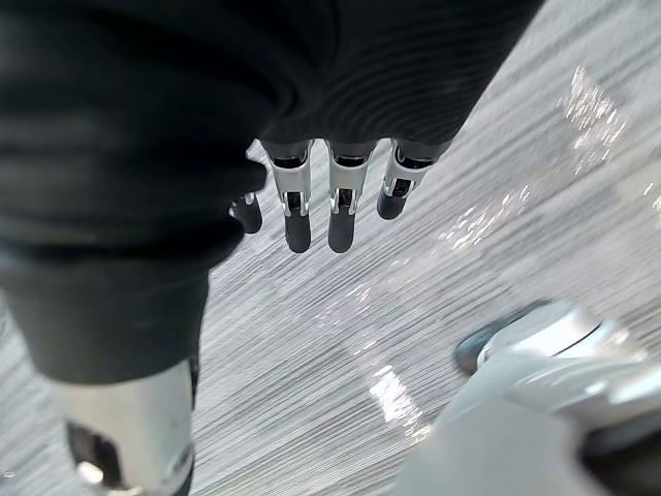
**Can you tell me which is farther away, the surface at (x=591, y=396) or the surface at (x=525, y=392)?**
That's the surface at (x=525, y=392).

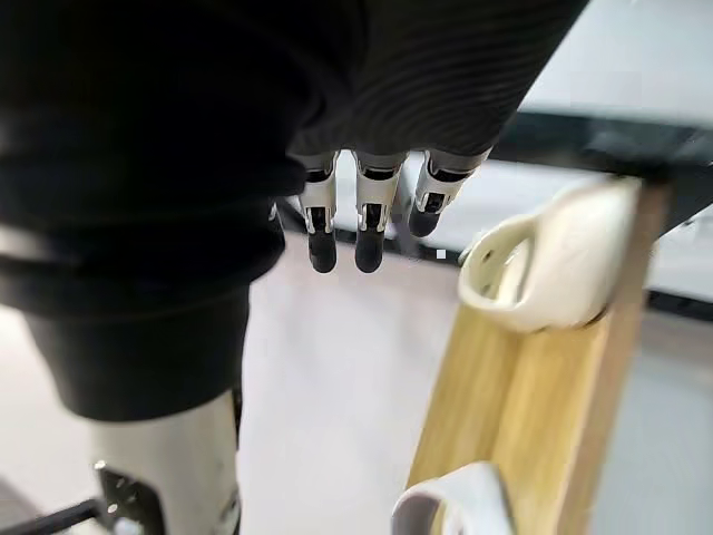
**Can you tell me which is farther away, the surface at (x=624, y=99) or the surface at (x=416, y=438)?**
That's the surface at (x=416, y=438).

